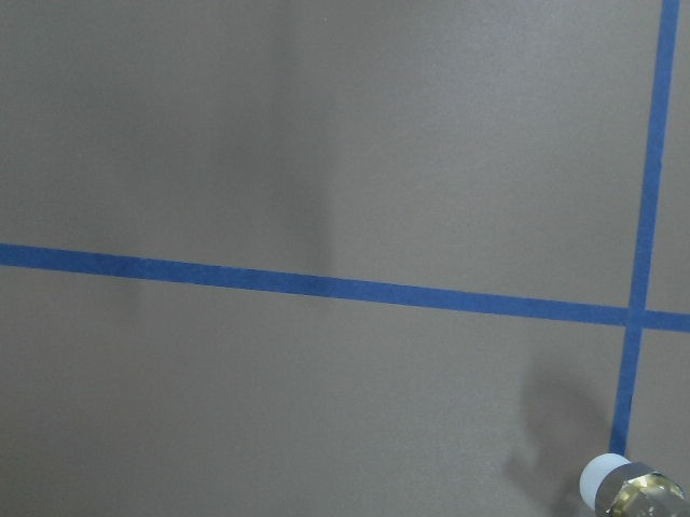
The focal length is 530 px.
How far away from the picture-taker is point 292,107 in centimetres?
25.8

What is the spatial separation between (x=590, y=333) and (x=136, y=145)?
249 millimetres

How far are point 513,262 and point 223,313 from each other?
0.490 feet

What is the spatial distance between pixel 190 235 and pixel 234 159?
0.139ft

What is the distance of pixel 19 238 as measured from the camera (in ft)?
0.809

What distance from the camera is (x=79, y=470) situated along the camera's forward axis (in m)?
0.254

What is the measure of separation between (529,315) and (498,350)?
25 mm

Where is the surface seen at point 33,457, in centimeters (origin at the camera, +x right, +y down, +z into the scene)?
(-17.1, 9.6, 25.2)

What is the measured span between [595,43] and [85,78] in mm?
254

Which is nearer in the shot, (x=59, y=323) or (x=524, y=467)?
(x=59, y=323)

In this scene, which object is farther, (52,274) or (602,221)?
(602,221)

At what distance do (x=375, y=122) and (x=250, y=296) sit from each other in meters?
0.107

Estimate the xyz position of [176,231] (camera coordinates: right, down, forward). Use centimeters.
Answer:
(-10.3, -1.3, 25.4)

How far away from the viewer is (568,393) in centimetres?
28.3

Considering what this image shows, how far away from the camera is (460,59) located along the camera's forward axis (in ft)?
0.877

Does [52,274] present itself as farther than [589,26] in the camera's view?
No

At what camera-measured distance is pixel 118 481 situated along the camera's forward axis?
0.256m

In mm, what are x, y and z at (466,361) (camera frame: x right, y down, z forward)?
(40, 53, 275)

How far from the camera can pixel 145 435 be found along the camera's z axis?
257 millimetres

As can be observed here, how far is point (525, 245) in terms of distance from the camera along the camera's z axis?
276 mm

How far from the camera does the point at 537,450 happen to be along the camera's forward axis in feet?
0.925
